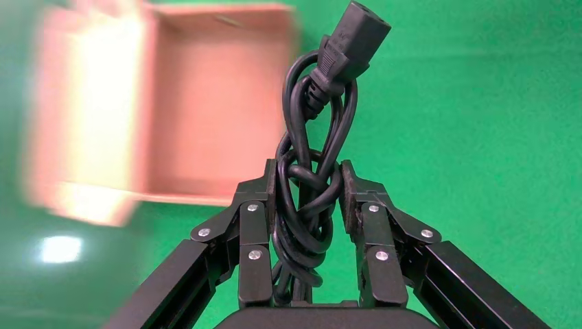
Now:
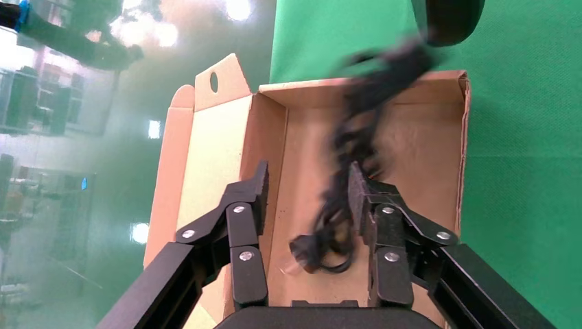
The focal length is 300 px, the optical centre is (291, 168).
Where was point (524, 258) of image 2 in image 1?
[356, 121]
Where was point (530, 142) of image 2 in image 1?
hidden
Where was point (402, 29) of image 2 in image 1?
out of view
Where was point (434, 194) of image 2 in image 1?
hidden
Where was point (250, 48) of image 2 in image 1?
out of view
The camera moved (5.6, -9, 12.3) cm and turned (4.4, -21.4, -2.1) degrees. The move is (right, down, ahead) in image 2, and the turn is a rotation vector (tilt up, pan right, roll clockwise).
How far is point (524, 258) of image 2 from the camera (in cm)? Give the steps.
Same point in image 1: (356, 121)
Lens distortion: small
With the camera's turn undone = (356, 121) rotated by (-4.4, 21.4, 2.1) degrees = (491, 144)
Disparity in y = 144 - 258 = -114 px
Pixels from centre = 144 - 168 = -24 px
Depth = (focal length * move down - pixels from centre * move ahead) / disparity = (300 * (-9) - (-24) * 12.3) / (-114) = (-2700 - (-295.2)) / (-114) = -2404.8 / (-114) = 21.1 cm
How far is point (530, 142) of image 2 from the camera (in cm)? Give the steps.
Same point in image 1: hidden, so can't triangulate
Depth by eye ~ 21.2 cm
